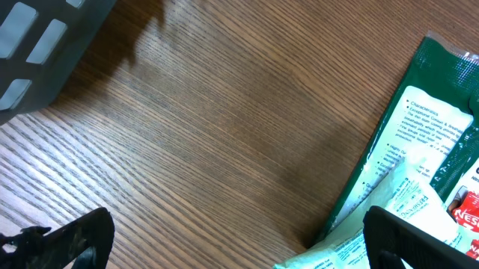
Query: From the fingertips, how would one move along the gripper's axes to arrive at the green packet at <428, 119>? Measure in cm.
Result: right 13.8; up 0.6; forward 9.2
